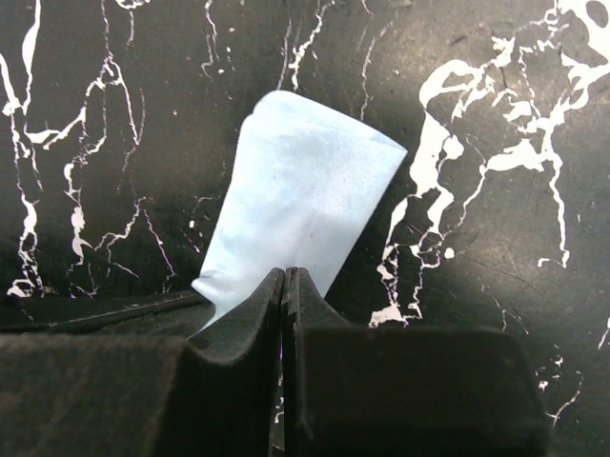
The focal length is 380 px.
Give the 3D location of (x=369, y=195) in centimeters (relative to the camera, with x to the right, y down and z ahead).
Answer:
(2.6, -1.5, 15.4)

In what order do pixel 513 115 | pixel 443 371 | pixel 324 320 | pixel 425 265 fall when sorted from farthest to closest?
pixel 425 265 > pixel 513 115 > pixel 324 320 > pixel 443 371

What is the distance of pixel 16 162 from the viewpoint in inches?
7.98

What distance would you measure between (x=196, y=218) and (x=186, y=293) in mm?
37

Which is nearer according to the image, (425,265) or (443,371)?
(443,371)

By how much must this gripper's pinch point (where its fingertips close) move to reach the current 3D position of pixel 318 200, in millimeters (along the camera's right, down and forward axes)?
(14, -30, 11)

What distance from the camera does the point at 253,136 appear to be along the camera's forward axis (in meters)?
0.16

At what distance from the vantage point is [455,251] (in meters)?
0.16

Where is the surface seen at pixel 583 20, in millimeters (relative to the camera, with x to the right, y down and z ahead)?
(92, -70, 123)

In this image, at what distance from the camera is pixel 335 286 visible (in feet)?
0.57

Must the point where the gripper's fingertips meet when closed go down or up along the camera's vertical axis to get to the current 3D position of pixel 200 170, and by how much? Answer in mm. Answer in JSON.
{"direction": "up", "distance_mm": 45}

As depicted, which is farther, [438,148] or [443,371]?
[438,148]

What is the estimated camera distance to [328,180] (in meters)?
0.16

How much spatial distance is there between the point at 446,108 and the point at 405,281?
0.241ft

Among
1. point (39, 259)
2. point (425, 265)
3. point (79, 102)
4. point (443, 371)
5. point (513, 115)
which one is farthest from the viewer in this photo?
point (39, 259)

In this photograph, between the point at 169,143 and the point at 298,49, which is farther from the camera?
the point at 169,143

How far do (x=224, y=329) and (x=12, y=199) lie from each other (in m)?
0.20

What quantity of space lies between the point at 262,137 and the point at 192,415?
5.25 inches

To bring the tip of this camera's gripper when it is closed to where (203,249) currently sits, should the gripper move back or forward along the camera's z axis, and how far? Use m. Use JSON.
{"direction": "forward", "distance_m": 0.038}

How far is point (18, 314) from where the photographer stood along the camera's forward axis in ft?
0.43

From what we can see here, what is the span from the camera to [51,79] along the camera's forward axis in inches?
7.14

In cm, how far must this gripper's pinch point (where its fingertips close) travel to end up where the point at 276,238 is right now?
2.6

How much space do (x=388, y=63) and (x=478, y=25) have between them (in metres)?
0.03

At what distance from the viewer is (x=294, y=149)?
159 mm

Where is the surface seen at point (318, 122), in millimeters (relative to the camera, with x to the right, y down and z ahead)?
(5, -45, 153)

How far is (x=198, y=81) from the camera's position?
16.3 centimetres
